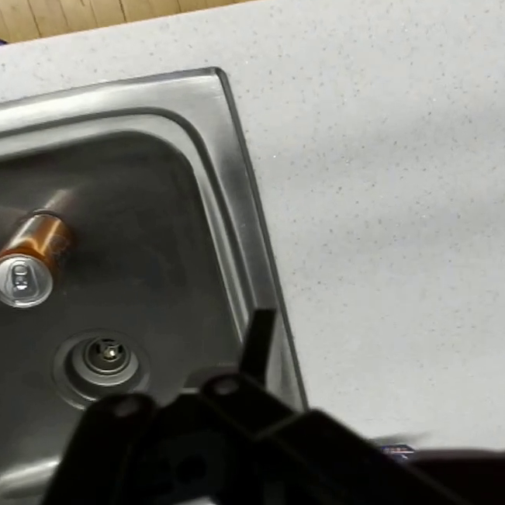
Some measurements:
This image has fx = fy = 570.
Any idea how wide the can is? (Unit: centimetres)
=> 5.2 centimeters
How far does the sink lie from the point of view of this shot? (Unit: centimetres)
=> 49.7 centimeters
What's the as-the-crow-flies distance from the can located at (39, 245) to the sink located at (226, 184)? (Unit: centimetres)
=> 20.2 centimeters
